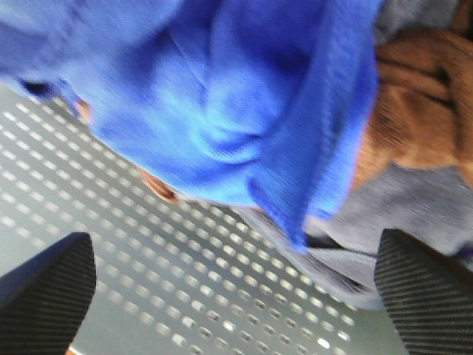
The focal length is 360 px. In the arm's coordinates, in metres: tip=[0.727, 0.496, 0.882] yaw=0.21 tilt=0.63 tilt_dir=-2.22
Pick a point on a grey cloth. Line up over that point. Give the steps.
Grey cloth: pixel (414, 214)
Spot straight below the gripper: (274, 194)
Gap right in the image ~ 0.055 m
Gap up in the image ~ -0.033 m
Image right, in the arm's axes = (cos(yaw), sin(yaw)) = (cos(0.21), sin(0.21)) = (0.978, 0.208)
Image up, in the arm's axes = (-sin(yaw), cos(yaw)) = (-0.208, 0.978)
Move = gap right * image right + gap up * image up = 0.055 * (0.978, 0.208) + (-0.033) * (-0.208, 0.978) = (0.061, -0.021) m
New position = tip + move = (0.727, 0.496) + (0.061, -0.021) = (0.788, 0.475) m
Length of the move = sqrt(0.061**2 + (-0.021)**2) = 0.065 m
Lined up before moving (within 0.02 m)? 0.065 >= 0.02, so no
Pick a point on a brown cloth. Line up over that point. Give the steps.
Brown cloth: pixel (421, 95)
Spot straight below the gripper: (274, 194)
Gap right in the image ~ 0.037 m
Gap up in the image ~ 0.018 m
Image right, in the arm's axes = (cos(yaw), sin(yaw)) = (cos(0.21), sin(0.21)) = (0.978, 0.208)
Image up, in the arm's axes = (-sin(yaw), cos(yaw)) = (-0.208, 0.978)
Move = gap right * image right + gap up * image up = 0.037 * (0.978, 0.208) + 0.018 * (-0.208, 0.978) = (0.032, 0.025) m
New position = tip + move = (0.727, 0.496) + (0.032, 0.025) = (0.759, 0.521) m
Length of the move = sqrt(0.032**2 + 0.025**2) = 0.041 m
Lined up before moving (within 0.02 m)? 0.041 >= 0.02, so no
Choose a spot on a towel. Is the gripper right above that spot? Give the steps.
Towel: pixel (244, 103)
Spot straight below the gripper: (274, 194)
Gap right in the image ~ -0.033 m
Gap up in the image ~ 0.008 m
Image right, in the arm's axes = (cos(yaw), sin(yaw)) = (cos(0.21), sin(0.21)) = (0.978, 0.208)
Image up, in the arm's axes = (-sin(yaw), cos(yaw)) = (-0.208, 0.978)
Move = gap right * image right + gap up * image up = -0.033 * (0.978, 0.208) + 0.008 * (-0.208, 0.978) = (-0.034, 0.001) m
New position = tip + move = (0.727, 0.496) + (-0.034, 0.001) = (0.693, 0.497) m
Length of the move = sqrt((-0.034)**2 + 0.001**2) = 0.034 m
Lined up (within 0.02 m)? 0.034 >= 0.02, so no
